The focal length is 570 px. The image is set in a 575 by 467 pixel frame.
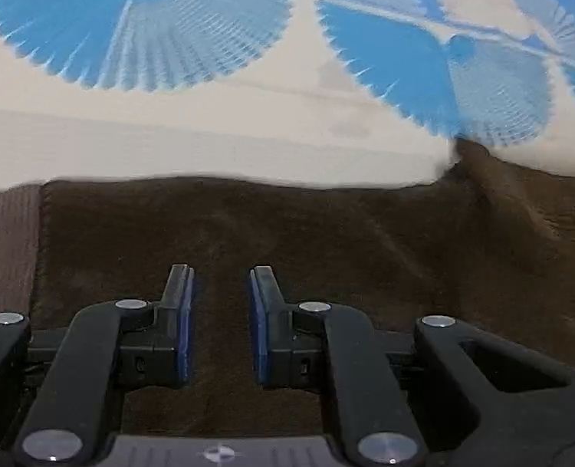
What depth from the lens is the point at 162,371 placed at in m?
0.099

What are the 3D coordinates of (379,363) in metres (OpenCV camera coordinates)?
(0.014, 0.020, 0.086)

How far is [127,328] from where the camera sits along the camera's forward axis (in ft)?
0.334

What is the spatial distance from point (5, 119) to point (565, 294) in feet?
1.220

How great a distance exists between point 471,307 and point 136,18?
323 mm

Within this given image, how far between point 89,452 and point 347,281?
23.5 centimetres

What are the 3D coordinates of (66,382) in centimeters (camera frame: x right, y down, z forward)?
(-3.1, 2.2, 7.5)

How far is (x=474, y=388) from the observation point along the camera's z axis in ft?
0.254

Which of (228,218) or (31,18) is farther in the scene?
(31,18)

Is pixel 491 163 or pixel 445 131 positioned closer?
pixel 491 163

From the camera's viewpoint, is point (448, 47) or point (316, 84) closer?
point (316, 84)

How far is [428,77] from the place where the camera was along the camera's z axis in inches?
19.18

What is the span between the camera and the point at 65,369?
3.10 inches

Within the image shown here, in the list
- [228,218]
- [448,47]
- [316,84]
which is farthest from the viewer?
[448,47]

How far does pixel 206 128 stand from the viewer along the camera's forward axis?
38.1 centimetres

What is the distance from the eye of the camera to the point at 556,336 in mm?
324

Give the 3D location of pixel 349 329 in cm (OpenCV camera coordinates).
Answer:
(1.1, 1.7, 10.0)

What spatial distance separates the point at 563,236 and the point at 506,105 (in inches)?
7.86

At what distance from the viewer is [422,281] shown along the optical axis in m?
0.300

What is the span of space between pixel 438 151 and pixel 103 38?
276 mm

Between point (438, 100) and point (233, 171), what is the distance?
21.0 centimetres

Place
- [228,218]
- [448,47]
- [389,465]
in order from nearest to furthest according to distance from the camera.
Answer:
[389,465] → [228,218] → [448,47]

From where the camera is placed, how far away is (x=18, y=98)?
34.0 centimetres
